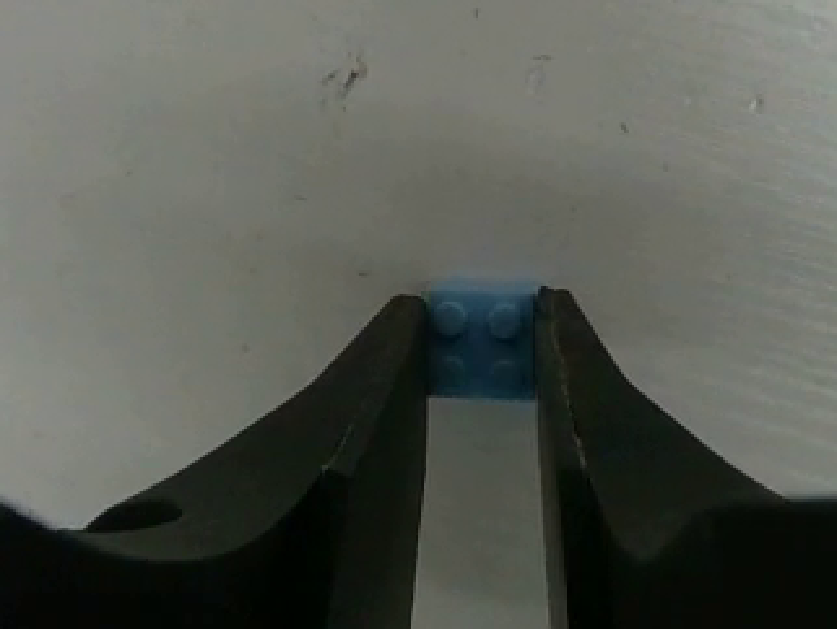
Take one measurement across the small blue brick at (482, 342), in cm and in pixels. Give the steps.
Real size ≈ 1.7 cm
Edges: (482, 284), (482, 398)
Size in pixels = 398 - 284 = 114 px
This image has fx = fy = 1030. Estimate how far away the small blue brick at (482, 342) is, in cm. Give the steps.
Distance from the camera = focal length * real size / size in pixels = 1030 * 1.7 / 114 = 15.4 cm
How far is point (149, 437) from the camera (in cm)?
16.6
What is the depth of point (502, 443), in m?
0.15
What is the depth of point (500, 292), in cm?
15.1
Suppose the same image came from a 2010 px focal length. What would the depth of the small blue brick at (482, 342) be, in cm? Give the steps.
Distance from the camera = focal length * real size / size in pixels = 2010 * 1.7 / 114 = 30.0 cm
